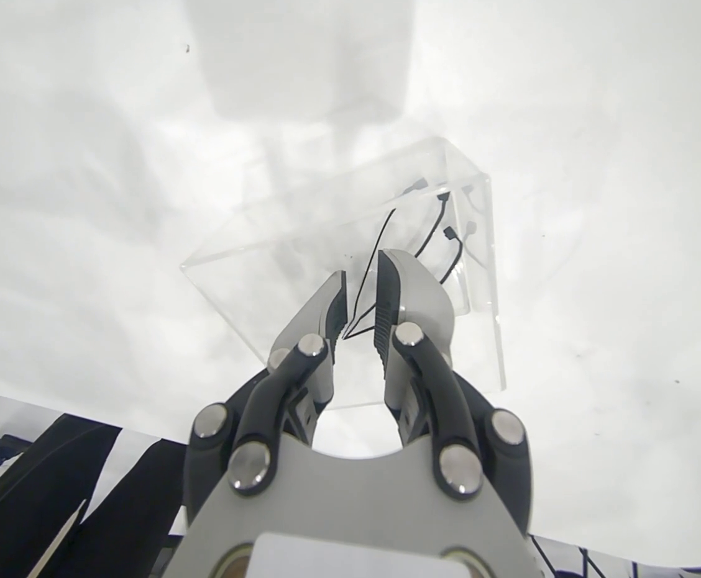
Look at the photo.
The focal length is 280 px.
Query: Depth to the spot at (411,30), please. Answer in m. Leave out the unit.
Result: 0.076
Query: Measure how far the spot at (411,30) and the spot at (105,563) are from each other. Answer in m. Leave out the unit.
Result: 0.825
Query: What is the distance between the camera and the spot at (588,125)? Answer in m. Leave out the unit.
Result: 0.088
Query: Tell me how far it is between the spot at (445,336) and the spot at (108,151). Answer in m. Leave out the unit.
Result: 0.145
